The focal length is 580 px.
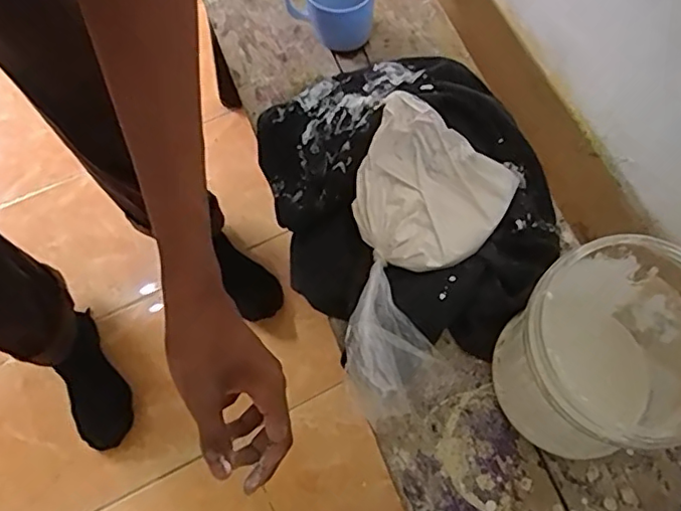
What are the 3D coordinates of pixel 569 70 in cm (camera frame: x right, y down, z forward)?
(27.5, -22.1, 66.6)

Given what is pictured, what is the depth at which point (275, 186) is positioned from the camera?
0.579 m

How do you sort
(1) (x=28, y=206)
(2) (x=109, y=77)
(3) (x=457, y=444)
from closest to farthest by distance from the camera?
(2) (x=109, y=77) < (3) (x=457, y=444) < (1) (x=28, y=206)

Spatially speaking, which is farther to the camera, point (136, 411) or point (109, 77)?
point (136, 411)

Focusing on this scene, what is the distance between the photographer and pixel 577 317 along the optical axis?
52.2 centimetres

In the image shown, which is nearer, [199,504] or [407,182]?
[407,182]

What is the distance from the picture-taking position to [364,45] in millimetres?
666

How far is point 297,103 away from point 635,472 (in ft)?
1.488

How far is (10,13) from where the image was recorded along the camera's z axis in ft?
1.856

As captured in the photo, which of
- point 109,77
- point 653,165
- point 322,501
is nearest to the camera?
point 109,77

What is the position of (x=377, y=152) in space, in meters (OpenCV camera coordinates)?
(0.037, -0.100, 0.561)

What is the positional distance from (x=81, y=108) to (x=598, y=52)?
0.539 meters

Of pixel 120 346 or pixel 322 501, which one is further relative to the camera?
pixel 120 346

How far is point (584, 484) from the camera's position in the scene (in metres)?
0.469

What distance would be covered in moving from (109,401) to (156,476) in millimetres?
149

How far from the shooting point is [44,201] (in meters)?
1.176

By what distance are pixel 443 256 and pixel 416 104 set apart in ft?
0.476

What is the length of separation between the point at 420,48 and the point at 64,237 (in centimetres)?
78.9

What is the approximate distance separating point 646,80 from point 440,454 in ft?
1.377

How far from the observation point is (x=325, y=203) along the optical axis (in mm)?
555

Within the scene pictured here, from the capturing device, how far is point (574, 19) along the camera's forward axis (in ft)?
2.043

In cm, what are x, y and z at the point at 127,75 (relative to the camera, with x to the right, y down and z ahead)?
(-12.9, -11.0, 37.4)

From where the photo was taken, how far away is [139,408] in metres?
0.985
